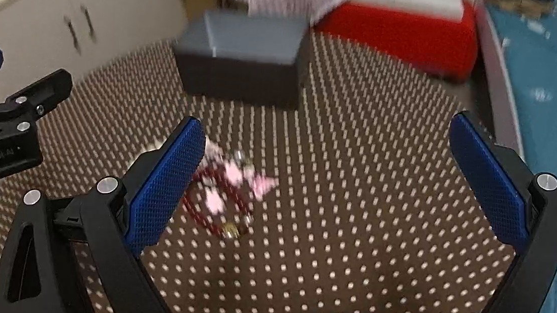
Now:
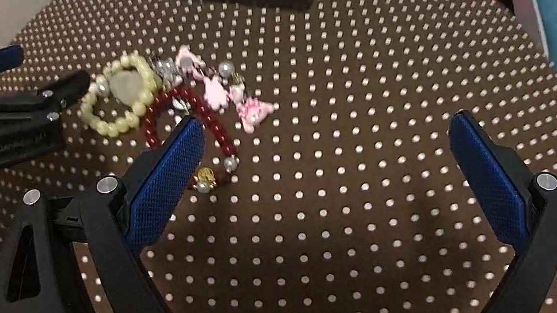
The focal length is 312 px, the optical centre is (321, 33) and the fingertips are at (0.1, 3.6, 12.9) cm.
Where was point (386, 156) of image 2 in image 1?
[372, 233]
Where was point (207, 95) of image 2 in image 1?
[227, 173]
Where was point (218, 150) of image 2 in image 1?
[238, 211]
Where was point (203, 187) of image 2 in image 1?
[229, 236]
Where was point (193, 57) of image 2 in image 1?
[214, 145]
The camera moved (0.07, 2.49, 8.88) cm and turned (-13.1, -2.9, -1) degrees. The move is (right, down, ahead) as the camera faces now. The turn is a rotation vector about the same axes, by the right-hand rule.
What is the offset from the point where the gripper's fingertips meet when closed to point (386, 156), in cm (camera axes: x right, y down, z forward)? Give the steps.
Same point in image 1: (372, 233)
Lens distortion: too large to triangulate
Depth ≈ 17.0 cm
Right of the camera ≈ 3.8 cm
Down from the camera ≈ 7.2 cm
From the fingertips = (right, down, depth) − fingertips = (3.8, 7.2, 17.0) − (0.1, 3.6, 12.9) = (3.7, 3.6, 4.1) cm
Between the fingers? no
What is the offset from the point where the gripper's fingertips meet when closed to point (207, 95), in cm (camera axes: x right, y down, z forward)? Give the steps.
Same point in image 1: (227, 173)
Lens distortion: too large to triangulate
Depth ≈ 19.1 cm
Right of the camera ≈ -7.5 cm
Down from the camera ≈ 4.0 cm
From the fingertips = (right, down, depth) − fingertips = (-7.5, 4.0, 19.1) − (0.1, 3.6, 12.9) = (-7.6, 0.4, 6.2) cm
Between the fingers? no
